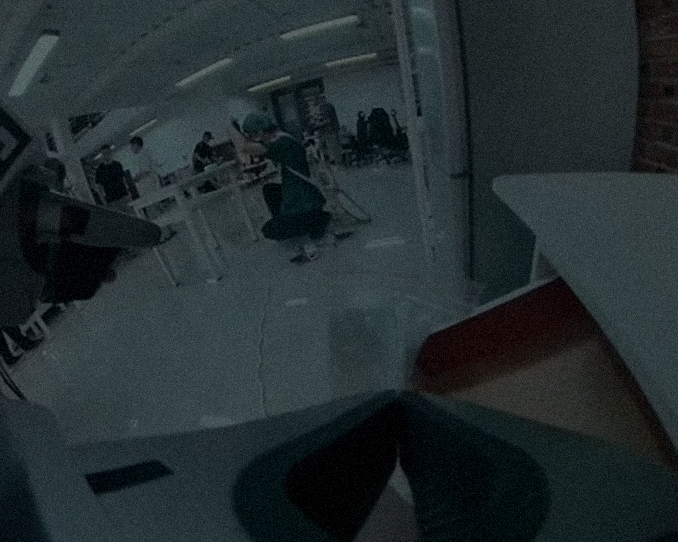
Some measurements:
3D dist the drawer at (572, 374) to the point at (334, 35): 5.09m
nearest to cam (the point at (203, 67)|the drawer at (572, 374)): the drawer at (572, 374)
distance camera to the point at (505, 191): 0.22m
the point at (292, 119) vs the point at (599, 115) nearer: the point at (599, 115)
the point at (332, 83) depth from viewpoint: 3.91m
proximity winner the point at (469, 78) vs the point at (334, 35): the point at (469, 78)
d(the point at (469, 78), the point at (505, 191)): 0.38m
